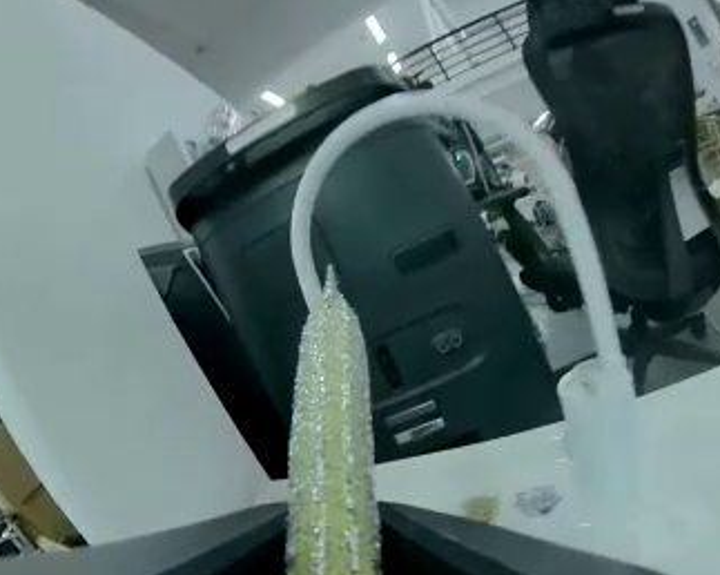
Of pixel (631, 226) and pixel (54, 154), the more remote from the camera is pixel (631, 226).
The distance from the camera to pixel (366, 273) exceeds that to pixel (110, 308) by 7.2 inches.
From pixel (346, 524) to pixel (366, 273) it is 20.7 inches.
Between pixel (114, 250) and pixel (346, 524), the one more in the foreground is pixel (346, 524).
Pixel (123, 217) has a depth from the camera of 18.7 inches.
